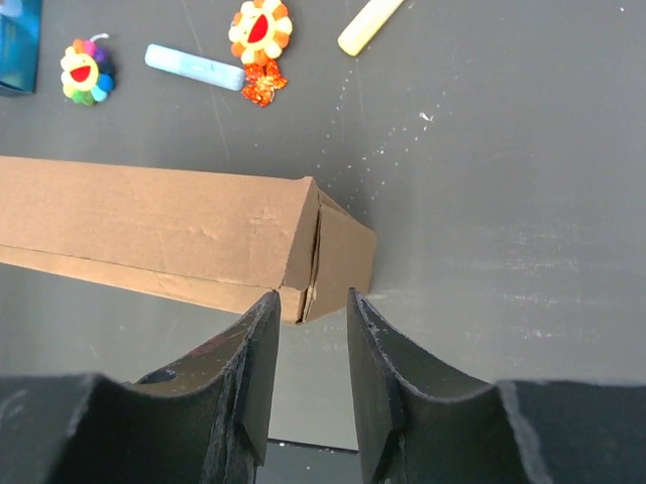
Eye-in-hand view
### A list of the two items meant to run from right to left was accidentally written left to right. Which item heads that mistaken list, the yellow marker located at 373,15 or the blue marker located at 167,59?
the blue marker

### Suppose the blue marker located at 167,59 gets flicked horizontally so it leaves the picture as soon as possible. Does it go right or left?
left

